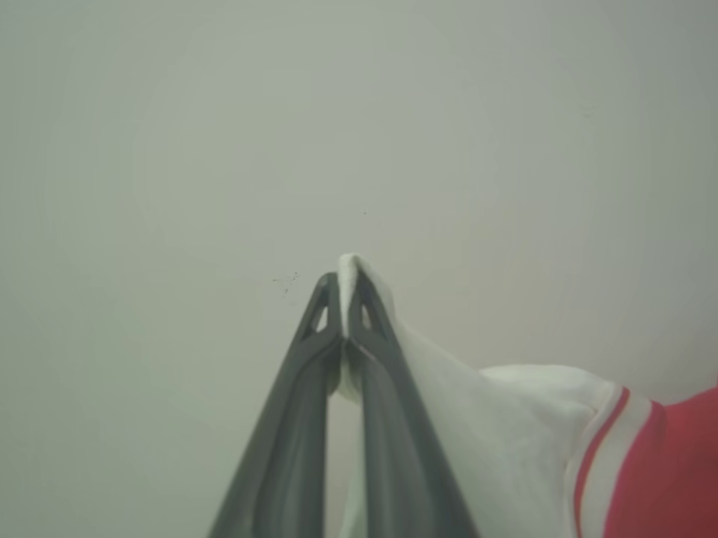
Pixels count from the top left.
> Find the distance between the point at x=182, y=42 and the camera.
About 0.366 m
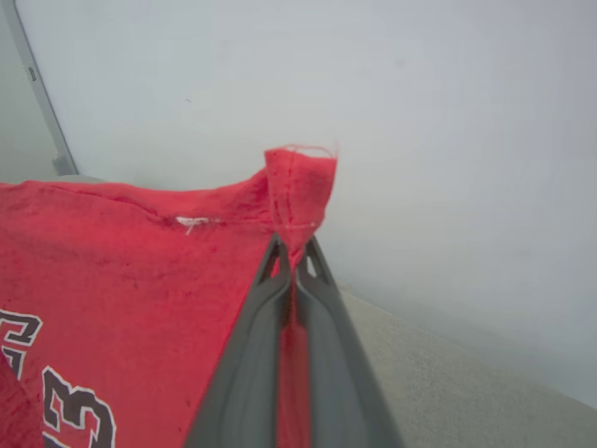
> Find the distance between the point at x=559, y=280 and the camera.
About 0.446 m
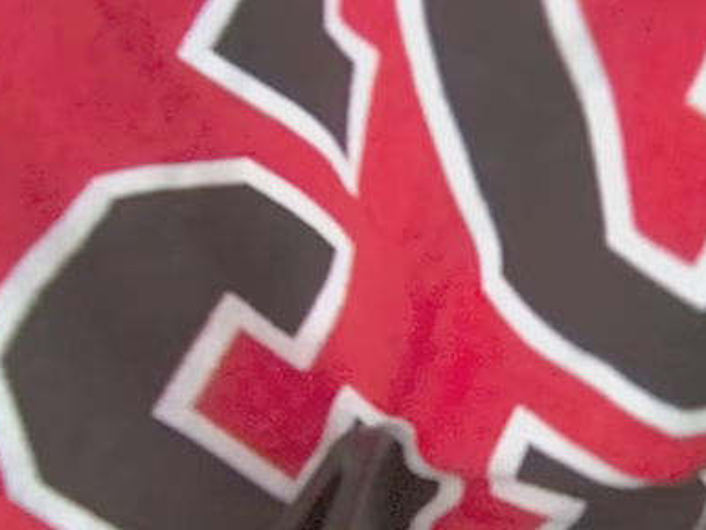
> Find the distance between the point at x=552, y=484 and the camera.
About 0.089 m
